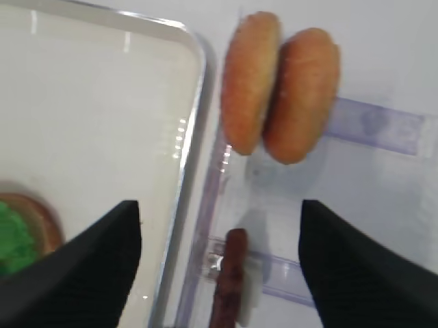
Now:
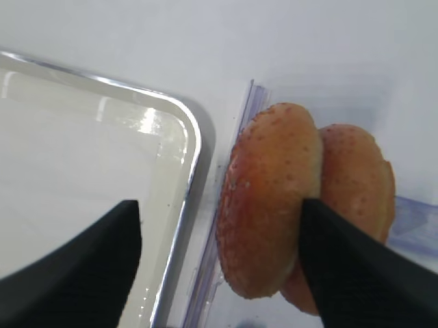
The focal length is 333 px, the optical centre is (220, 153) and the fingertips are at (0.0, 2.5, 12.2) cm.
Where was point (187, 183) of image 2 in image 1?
[196, 99]
